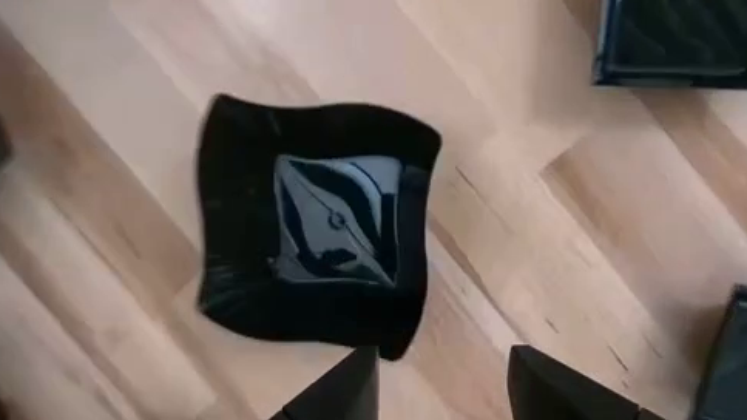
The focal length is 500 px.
where is the square black plate @ (676, 44) relative to the glossy black mini plate @ (312, 172) in camera left/right, up/down, forward/back terms? Answer: Right 12.9 centimeters, up 3.4 centimeters, back 4.3 centimeters
Fingers open to 5 centimeters. Is the glossy black mini plate @ (312, 172) too wide for them? Reply YES or NO. Answer: YES
